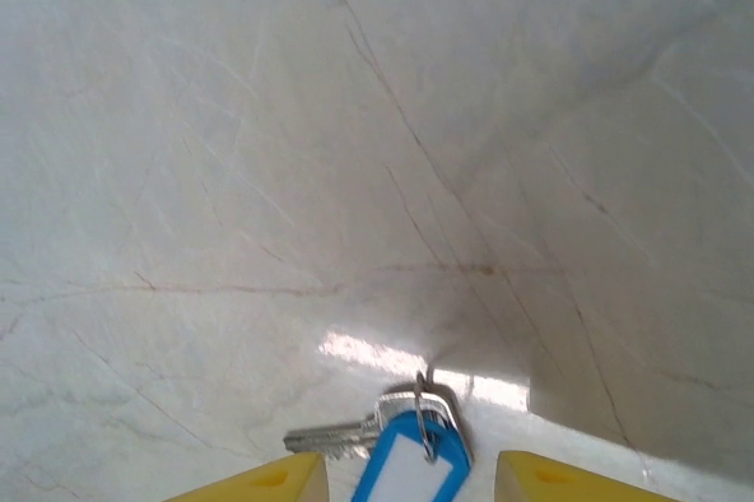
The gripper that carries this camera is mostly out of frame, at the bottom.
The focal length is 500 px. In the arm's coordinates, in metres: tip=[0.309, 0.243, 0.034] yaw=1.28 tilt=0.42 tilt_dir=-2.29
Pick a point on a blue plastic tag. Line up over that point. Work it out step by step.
Blue plastic tag: pixel (406, 486)
Where the gripper would land: (443, 423)
Gap right in the image: about -0.010 m
Gap up in the image: about -0.020 m
Image right, in the arm's axes = (cos(yaw), sin(yaw)) = (cos(1.28), sin(1.28)) = (0.287, 0.958)
Image up, in the arm's axes = (-sin(yaw), cos(yaw)) = (-0.958, 0.287)
Move = gap right * image right + gap up * image up = -0.010 * (0.287, 0.958) + (-0.020) * (-0.958, 0.287) = (0.016, -0.015) m
Goal = tip + move = (0.309, 0.243) + (0.016, -0.015) = (0.325, 0.228) m
Length of the move = sqrt(0.016^2 + (-0.015)^2) = 0.022 m
Lined up to begin with (within 0.02 m)? 0.022 >= 0.02, so no
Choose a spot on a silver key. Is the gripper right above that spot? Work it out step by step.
Silver key: pixel (334, 436)
Where the gripper would land: (443, 423)
Gap right in the image: about -0.031 m
Gap up in the image: about -0.012 m
Image right, in the arm's axes = (cos(yaw), sin(yaw)) = (cos(1.28), sin(1.28)) = (0.287, 0.958)
Image up, in the arm's axes = (-sin(yaw), cos(yaw)) = (-0.958, 0.287)
Move = gap right * image right + gap up * image up = -0.031 * (0.287, 0.958) + (-0.012) * (-0.958, 0.287) = (0.003, -0.033) m
Goal = tip + move = (0.309, 0.243) + (0.003, -0.033) = (0.312, 0.210) m
Length of the move = sqrt(0.003^2 + (-0.033)^2) = 0.033 m
Lined up (within 0.02 m)? 0.033 >= 0.02, so no
